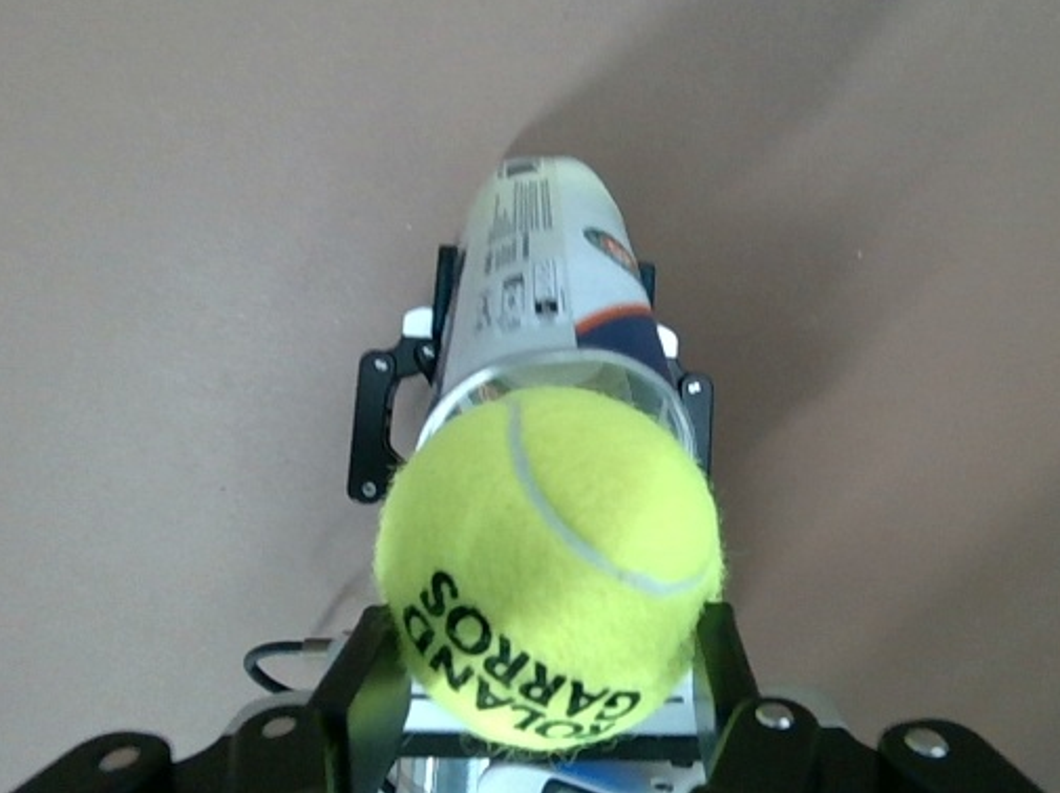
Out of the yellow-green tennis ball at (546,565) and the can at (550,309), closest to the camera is the yellow-green tennis ball.
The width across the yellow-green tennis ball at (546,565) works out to 59 mm.
